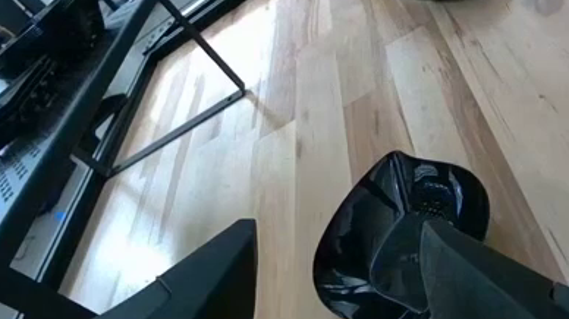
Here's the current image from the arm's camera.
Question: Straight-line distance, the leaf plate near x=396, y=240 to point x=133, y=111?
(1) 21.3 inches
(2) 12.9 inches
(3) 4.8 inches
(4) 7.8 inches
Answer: 1

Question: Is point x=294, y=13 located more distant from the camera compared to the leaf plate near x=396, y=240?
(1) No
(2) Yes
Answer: 2

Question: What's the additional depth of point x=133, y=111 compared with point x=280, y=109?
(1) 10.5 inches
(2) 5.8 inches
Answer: 1

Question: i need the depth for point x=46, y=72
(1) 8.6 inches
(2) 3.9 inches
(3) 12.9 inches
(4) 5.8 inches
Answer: 3

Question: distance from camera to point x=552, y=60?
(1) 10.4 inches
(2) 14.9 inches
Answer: 1

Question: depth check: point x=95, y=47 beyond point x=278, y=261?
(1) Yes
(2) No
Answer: 1

